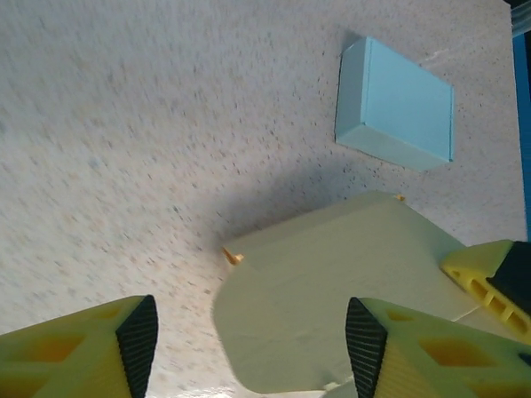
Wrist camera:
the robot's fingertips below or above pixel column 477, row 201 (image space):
below
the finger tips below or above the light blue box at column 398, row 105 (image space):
below
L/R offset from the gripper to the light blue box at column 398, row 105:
right by 158mm
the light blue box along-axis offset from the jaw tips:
311mm
